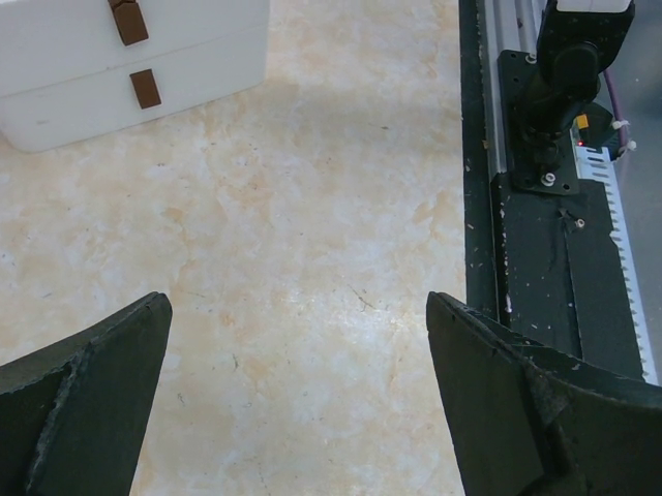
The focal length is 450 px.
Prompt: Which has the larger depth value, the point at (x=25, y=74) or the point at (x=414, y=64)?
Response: the point at (x=414, y=64)

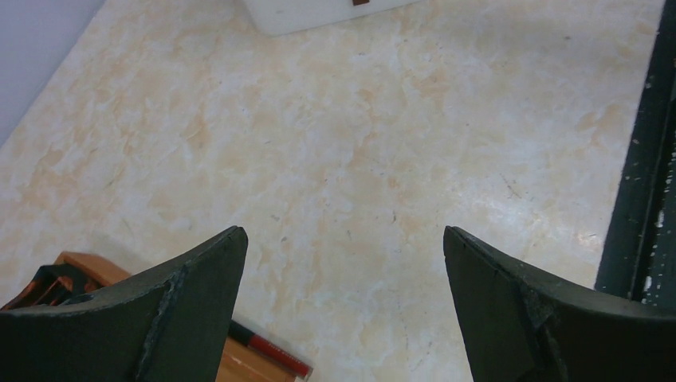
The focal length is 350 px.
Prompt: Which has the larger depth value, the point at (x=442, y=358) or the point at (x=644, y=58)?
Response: the point at (x=644, y=58)

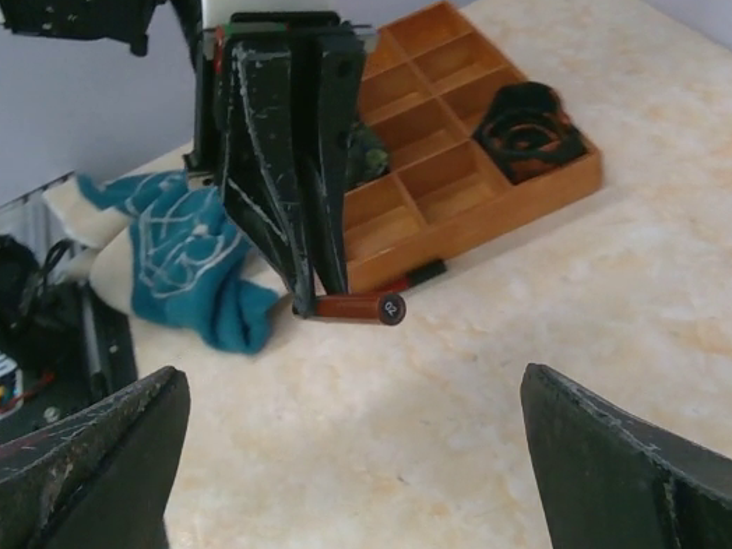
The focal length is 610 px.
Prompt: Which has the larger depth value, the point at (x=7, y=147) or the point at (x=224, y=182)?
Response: the point at (x=7, y=147)

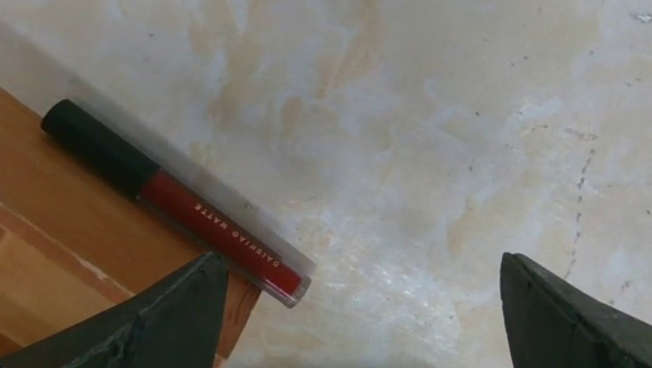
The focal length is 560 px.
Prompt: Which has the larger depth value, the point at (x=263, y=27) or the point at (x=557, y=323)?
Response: the point at (x=263, y=27)

